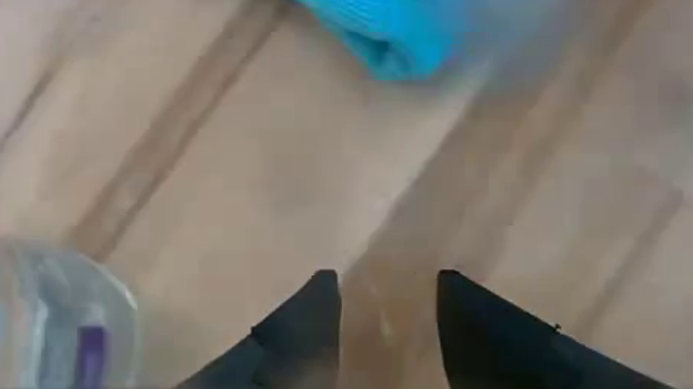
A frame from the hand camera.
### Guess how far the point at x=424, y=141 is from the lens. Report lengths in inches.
The point at x=424, y=141 sits about 6.0 in away.

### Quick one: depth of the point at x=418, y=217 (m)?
Its depth is about 0.147 m.

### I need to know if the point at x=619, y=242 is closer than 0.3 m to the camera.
yes

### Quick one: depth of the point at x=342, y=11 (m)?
0.142 m, roughly.

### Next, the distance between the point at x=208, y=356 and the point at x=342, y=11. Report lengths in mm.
Just about 112 mm.

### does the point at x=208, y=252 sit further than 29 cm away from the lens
no

